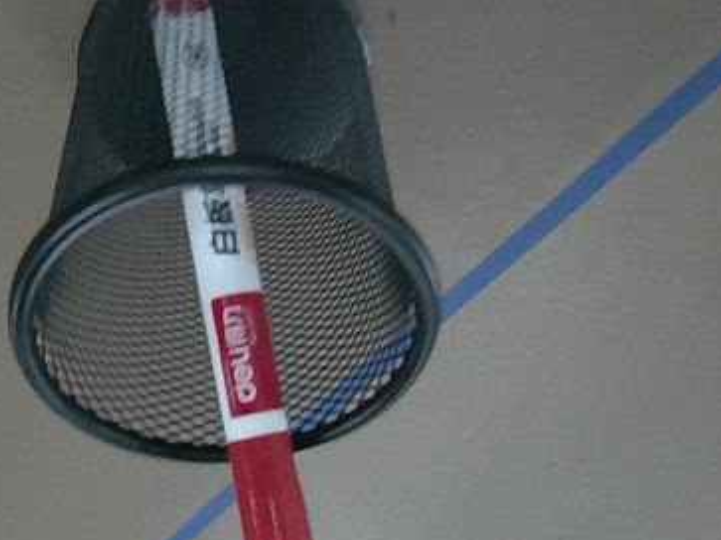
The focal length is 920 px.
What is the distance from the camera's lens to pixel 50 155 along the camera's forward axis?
0.951 feet

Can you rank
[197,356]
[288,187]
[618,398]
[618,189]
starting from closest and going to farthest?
[288,187] → [197,356] → [618,189] → [618,398]

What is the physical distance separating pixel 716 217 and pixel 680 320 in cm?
5.4

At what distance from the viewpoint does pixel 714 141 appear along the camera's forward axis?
0.316m

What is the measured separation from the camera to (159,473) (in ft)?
1.380

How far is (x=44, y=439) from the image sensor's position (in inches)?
15.53

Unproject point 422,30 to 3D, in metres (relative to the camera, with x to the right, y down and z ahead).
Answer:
(0.018, -0.070, 0.274)

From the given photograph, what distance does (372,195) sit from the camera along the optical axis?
0.621 ft

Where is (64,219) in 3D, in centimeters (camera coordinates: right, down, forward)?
(-6.0, -1.0, 18.3)

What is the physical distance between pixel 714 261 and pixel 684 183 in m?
0.044

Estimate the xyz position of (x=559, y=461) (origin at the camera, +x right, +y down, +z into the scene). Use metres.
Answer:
(0.093, 0.090, 0.444)

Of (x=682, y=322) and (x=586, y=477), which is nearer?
(x=682, y=322)

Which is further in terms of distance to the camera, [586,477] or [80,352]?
[586,477]

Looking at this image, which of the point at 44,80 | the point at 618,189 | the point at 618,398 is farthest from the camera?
the point at 618,398

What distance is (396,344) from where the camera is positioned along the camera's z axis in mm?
228

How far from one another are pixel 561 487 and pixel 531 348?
4.37 inches

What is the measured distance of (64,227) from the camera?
18.4 centimetres

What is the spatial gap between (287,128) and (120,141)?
0.038 m

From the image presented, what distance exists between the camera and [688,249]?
0.351 metres

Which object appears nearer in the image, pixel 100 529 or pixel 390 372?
pixel 390 372

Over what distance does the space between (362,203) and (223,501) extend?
0.954 feet

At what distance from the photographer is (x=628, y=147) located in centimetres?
31.3

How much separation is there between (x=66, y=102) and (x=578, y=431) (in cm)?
27.2
